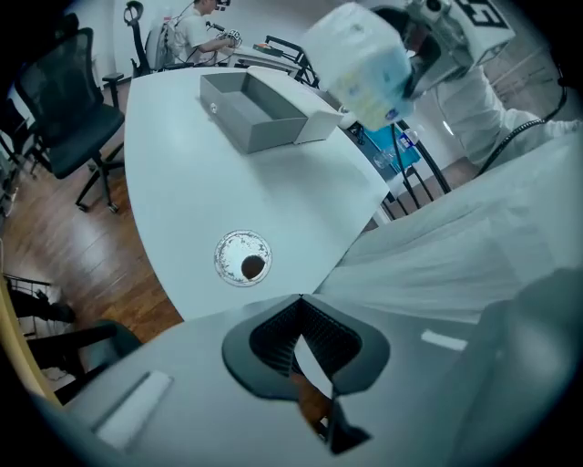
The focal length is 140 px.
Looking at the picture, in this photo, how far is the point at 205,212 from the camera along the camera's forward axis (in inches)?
6.09

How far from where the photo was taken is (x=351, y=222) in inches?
10.20

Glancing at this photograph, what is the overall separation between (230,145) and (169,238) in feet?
0.574

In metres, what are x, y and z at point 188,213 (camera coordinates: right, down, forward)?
(-0.130, -0.022, 0.144)

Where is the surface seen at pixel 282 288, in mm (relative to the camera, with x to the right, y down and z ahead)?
(-13, 71, 166)

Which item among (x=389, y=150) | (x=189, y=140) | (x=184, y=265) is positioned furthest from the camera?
(x=389, y=150)

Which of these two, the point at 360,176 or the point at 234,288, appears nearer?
the point at 234,288

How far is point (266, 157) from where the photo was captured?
0.731ft

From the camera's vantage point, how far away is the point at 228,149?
19.6 cm

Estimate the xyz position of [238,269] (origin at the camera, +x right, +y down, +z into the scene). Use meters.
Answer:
(-0.064, 0.044, 0.151)

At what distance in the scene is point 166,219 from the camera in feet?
0.426

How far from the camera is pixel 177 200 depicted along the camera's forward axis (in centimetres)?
14.2

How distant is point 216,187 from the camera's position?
17.0 cm

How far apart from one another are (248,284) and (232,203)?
105 millimetres

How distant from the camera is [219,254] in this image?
0.484 feet

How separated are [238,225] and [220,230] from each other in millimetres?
22

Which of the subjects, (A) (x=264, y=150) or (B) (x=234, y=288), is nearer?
(B) (x=234, y=288)

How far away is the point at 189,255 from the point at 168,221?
0.166ft

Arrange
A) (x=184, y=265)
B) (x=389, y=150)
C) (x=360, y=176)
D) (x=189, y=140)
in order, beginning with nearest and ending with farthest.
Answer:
1. (x=184, y=265)
2. (x=189, y=140)
3. (x=360, y=176)
4. (x=389, y=150)

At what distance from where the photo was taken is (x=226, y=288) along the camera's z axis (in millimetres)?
139

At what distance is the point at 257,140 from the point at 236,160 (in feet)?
0.149
